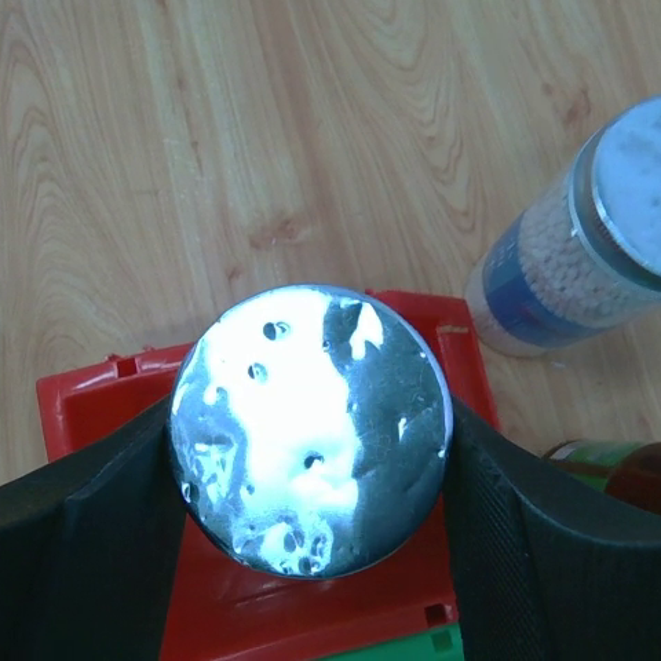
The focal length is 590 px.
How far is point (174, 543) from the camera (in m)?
0.13
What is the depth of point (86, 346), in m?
0.30
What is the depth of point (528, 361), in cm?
30.3
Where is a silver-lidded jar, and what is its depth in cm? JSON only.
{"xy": [311, 409], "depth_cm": 11.3}
